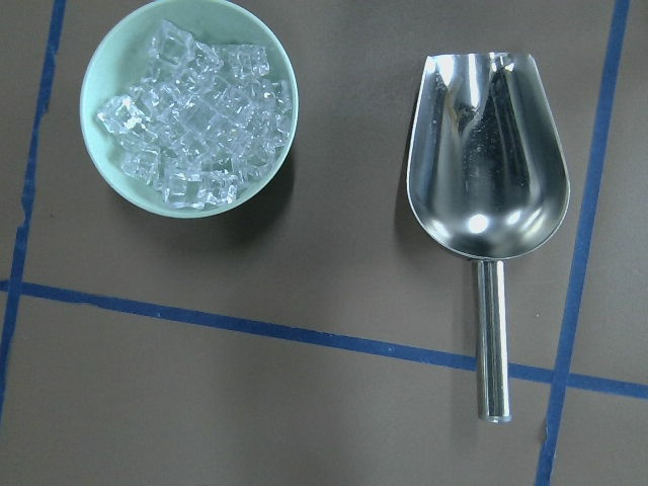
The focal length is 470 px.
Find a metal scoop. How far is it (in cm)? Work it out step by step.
Pixel: (489, 182)
Endpoints: (488, 54), (488, 420)
Apparent size = 420 - 54 = 366 px
Actual size ≈ 23.9 cm
Distance from the camera = focal length × actual size / apparent size = 470 × 23.9 / 366 = 30.7 cm
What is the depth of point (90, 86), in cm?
29.2
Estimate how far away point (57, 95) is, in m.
0.349
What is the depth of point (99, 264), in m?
0.347
